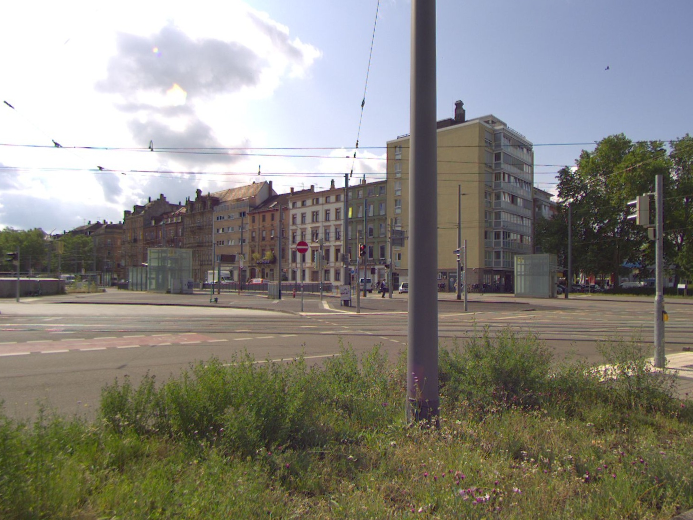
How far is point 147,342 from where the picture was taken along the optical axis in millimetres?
10360

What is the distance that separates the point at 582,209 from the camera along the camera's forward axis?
200 feet

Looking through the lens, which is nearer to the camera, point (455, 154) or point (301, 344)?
point (455, 154)

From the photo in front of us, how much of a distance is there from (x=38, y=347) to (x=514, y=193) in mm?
69862

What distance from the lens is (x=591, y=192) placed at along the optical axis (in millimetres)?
61774

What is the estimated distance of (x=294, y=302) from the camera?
85.7 feet

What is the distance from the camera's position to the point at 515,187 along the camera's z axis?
2786 inches

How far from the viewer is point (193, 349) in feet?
31.4

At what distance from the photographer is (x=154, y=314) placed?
58.0 ft

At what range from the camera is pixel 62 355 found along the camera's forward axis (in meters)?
8.54

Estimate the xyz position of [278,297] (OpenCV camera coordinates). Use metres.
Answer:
(-4.58, 2.40, 30.98)

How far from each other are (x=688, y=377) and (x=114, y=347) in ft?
34.5

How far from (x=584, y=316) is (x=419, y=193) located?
52161 millimetres

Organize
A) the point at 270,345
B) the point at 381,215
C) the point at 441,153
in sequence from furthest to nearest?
the point at 381,215
the point at 270,345
the point at 441,153

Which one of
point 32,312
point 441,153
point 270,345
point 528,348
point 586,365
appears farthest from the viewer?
point 32,312

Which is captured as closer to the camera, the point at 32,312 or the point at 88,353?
the point at 88,353

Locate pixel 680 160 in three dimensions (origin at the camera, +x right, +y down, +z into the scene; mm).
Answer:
(43067, -12263, 61200)

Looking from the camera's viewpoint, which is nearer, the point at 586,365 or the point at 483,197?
the point at 586,365

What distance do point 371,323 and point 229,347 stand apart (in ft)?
20.1

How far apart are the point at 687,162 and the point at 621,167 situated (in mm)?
11248

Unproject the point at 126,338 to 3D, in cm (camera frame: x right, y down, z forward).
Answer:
(-519, 179, 1084)

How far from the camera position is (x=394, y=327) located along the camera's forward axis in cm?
1408

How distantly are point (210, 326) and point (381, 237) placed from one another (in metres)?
62.2
